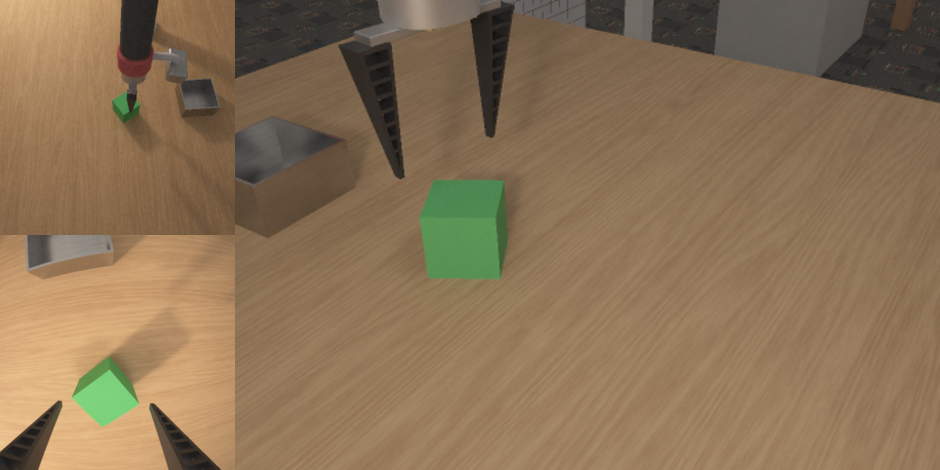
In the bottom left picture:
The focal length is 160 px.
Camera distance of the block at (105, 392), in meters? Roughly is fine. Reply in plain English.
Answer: The block at (105, 392) has a depth from the camera of 0.16 m.
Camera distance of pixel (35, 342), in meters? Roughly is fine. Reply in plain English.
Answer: Pixel (35, 342) has a depth from the camera of 0.19 m.
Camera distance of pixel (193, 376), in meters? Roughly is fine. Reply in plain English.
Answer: Pixel (193, 376) has a depth from the camera of 0.22 m.
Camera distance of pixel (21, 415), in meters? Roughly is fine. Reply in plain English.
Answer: Pixel (21, 415) has a depth from the camera of 0.22 m.
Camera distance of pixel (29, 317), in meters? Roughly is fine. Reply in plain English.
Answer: Pixel (29, 317) has a depth from the camera of 0.18 m.
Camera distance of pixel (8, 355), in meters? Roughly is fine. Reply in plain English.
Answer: Pixel (8, 355) has a depth from the camera of 0.19 m.
